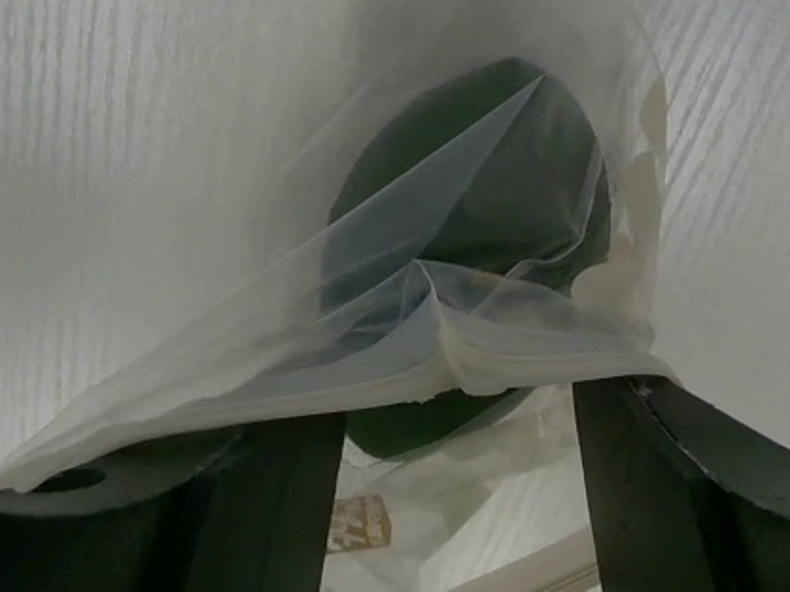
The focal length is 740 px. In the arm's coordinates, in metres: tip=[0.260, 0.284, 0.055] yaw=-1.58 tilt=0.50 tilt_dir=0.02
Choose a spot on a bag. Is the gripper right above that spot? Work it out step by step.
Bag: at (463, 335)
Going straight down, the gripper lands at: (464, 248)
Gap right in the picture ≈ 0.001 m
Gap up in the picture ≈ 0.012 m (as if seen from straight overhead; perspective puts the point's pixel below the landing spot)
Picture right, in the arm's axes = (cos(yaw), sin(yaw)) = (cos(-1.58), sin(-1.58)) = (-0.009, -1.000)
Picture up, in the arm's axes = (-sin(yaw), cos(yaw)) = (1.000, -0.009)
Move = gap right · picture right + gap up · picture up = 0.001 · (-0.009, -1.000) + 0.012 · (1.000, -0.009) = (0.012, -0.001) m
New position = tip + move = (0.260, 0.284) + (0.012, -0.001) = (0.272, 0.283) m
Distance to move = √(0.012² + (-0.001)²) = 0.012 m
Lined up (within 0.02 m)? 0.012 < 0.02, so yes
